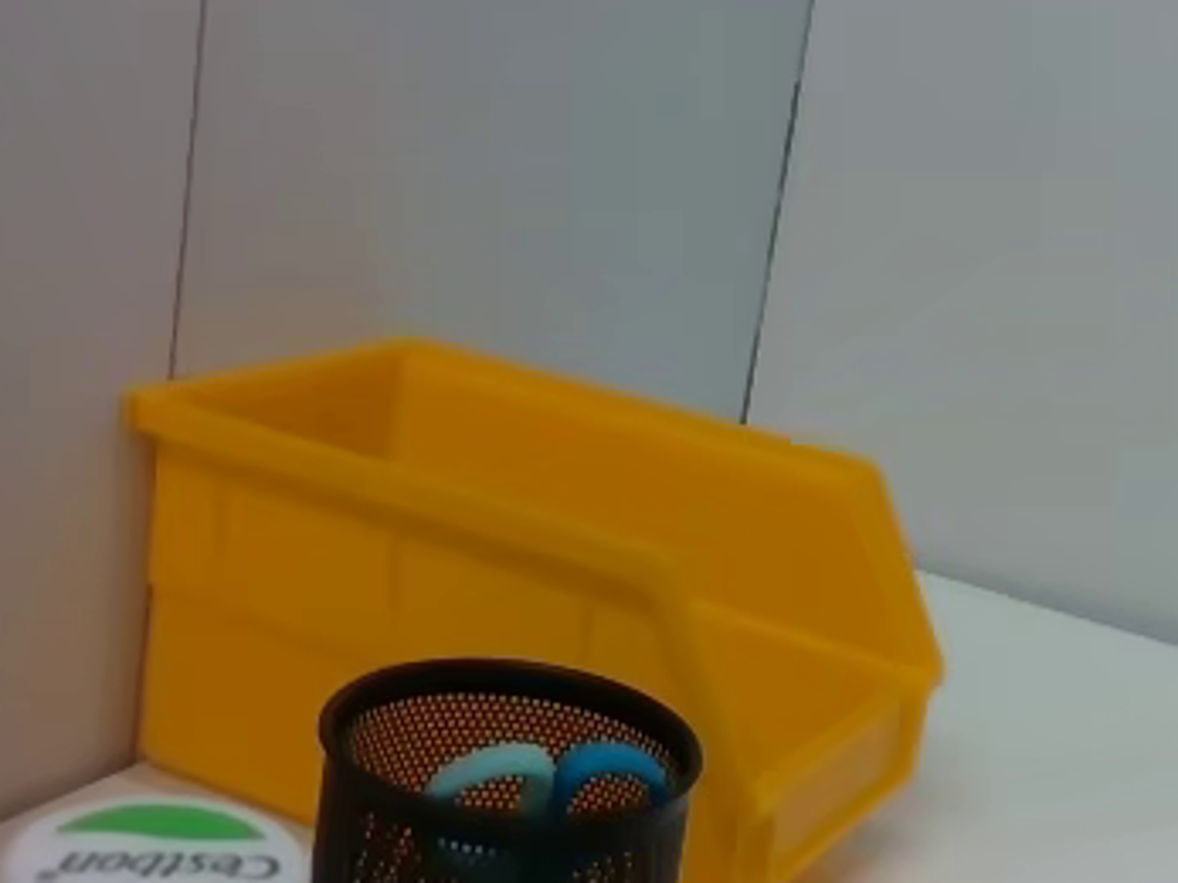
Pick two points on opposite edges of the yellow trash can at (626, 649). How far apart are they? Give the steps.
Actual span ≈ 23.8 cm
Edge pixels: (153, 522), (920, 729)
Span in pixels = √((920 − 153)² + (729 − 522)²) = 794 px
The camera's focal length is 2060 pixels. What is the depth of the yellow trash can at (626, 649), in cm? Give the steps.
Distance from the camera = focal length × actual span ÷ span in pixels = 2060 × 23.8 ÷ 794 = 61.7 cm
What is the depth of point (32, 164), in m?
0.547
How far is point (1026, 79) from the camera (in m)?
0.908
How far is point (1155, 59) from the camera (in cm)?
88.5
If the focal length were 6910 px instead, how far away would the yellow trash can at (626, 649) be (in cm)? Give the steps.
Distance from the camera = focal length × actual span ÷ span in pixels = 6910 × 23.8 ÷ 794 = 207.1 cm
